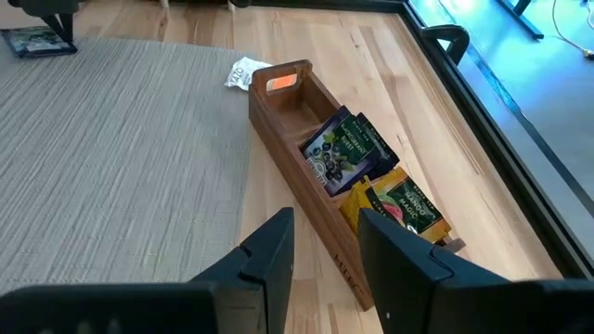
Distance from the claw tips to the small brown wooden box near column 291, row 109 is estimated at 27.1 cm.
